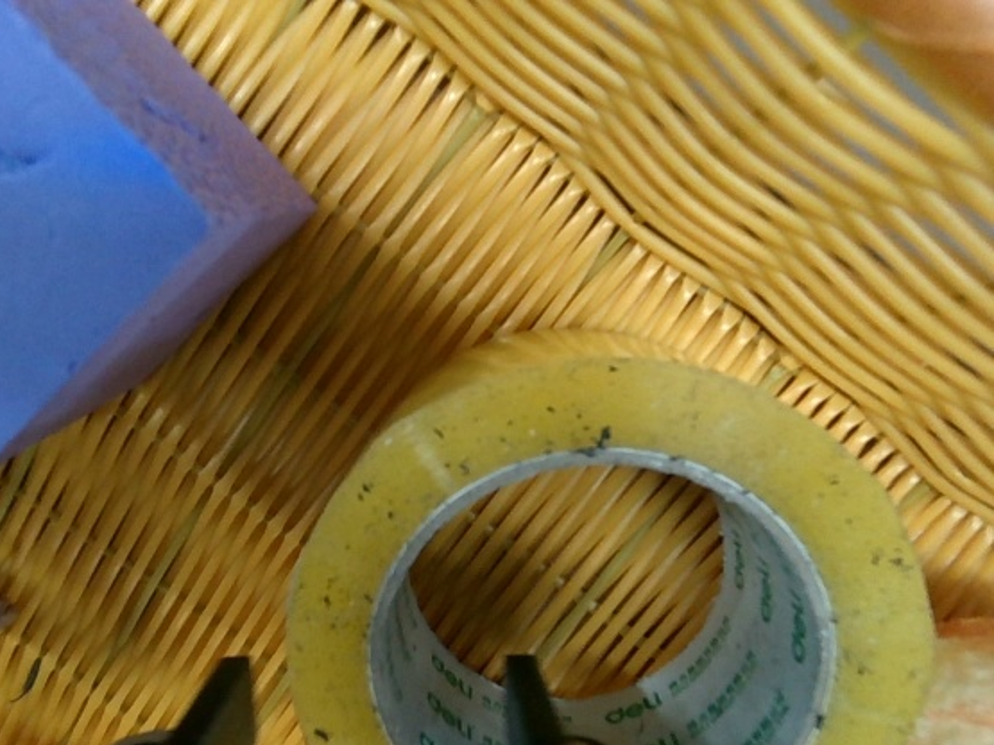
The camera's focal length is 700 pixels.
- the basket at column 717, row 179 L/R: Right.
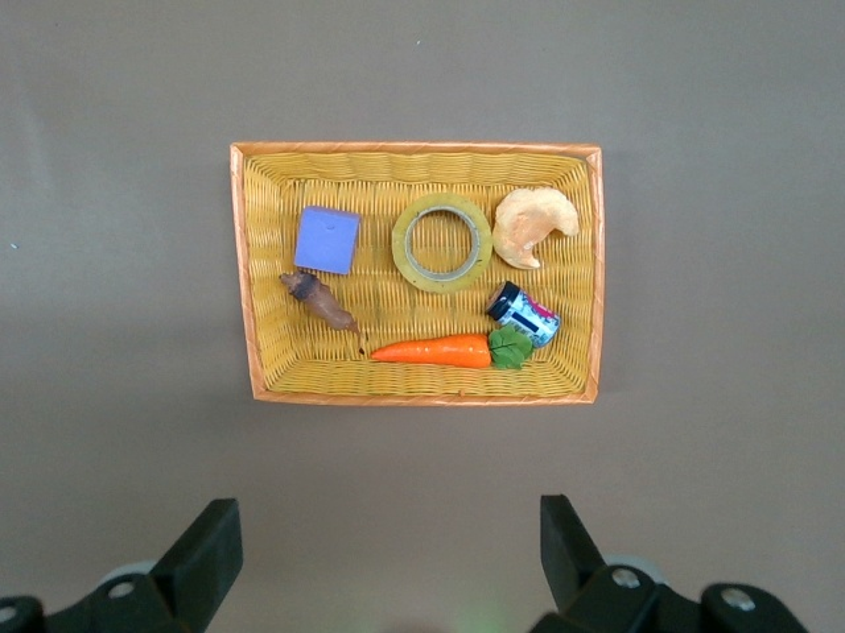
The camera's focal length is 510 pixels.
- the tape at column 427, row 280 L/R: Right.
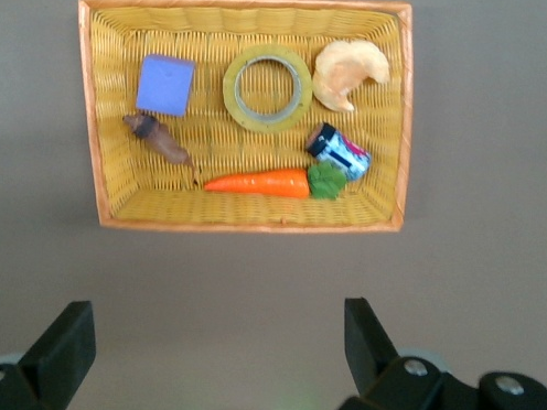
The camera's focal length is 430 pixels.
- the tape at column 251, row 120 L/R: Right.
